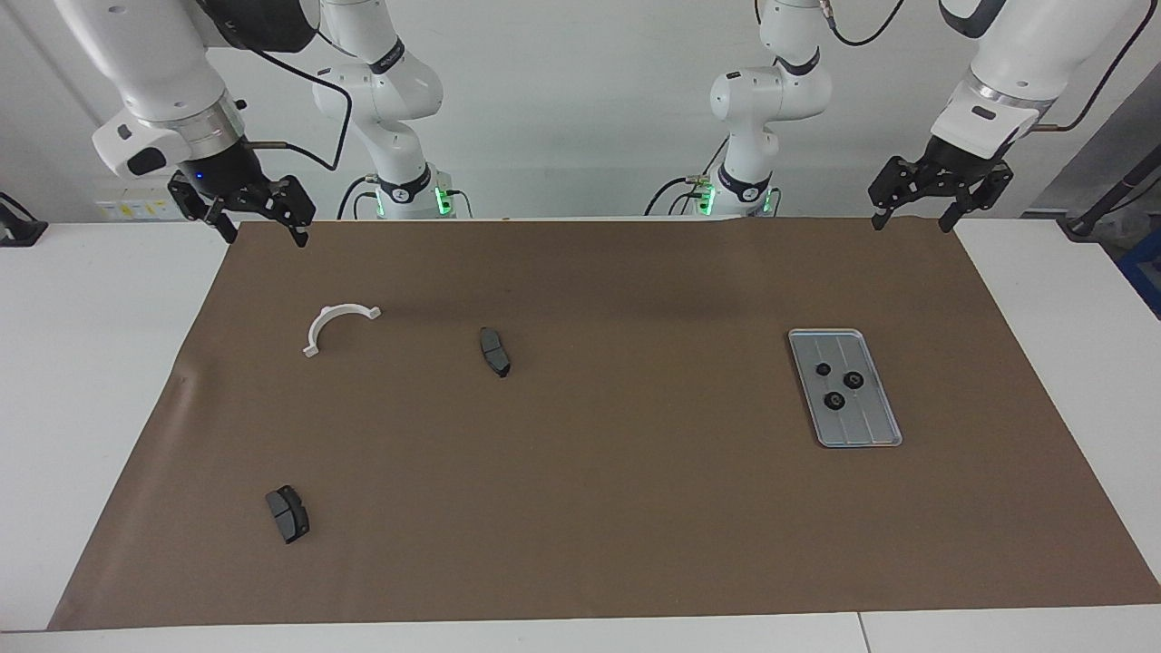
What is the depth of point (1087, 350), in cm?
107.5
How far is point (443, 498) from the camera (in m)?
0.878
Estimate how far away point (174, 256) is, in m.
1.165
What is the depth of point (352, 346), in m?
1.041
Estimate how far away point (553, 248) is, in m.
1.204
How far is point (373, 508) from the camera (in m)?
0.864
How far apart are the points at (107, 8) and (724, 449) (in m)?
0.912
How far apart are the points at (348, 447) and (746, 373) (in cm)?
70.6
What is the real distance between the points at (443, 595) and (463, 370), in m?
0.375
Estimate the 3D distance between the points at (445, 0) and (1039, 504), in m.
1.670
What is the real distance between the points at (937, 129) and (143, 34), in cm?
74.1
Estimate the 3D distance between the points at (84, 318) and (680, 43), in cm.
153.9
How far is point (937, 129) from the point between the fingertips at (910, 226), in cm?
20.0
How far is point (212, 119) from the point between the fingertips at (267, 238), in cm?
20.5
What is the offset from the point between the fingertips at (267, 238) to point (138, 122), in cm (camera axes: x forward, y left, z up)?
-19.6, 1.2, 7.9
